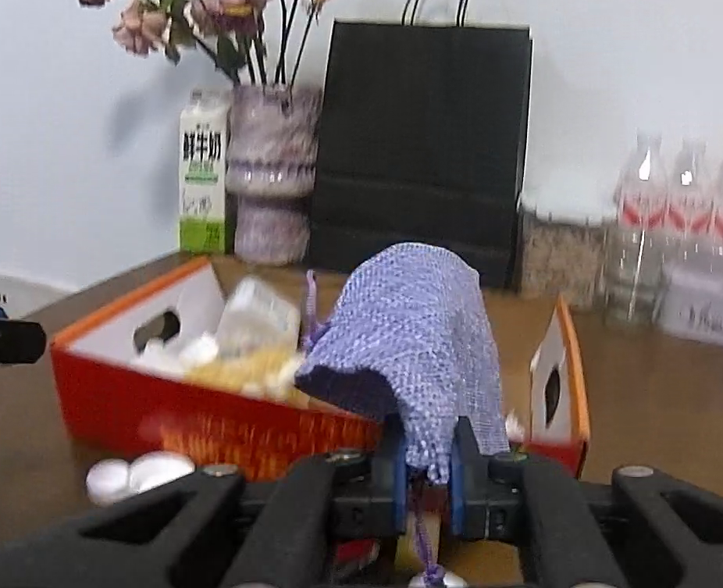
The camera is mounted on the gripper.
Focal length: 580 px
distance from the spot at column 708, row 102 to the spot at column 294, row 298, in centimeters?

~59.4 centimeters

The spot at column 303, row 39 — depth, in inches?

~30.7 inches

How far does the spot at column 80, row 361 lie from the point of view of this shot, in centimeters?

~34.0 centimeters

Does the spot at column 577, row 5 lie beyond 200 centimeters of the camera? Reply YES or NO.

NO

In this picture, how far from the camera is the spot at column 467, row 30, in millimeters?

~635 millimeters

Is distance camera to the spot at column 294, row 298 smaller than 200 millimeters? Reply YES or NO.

NO

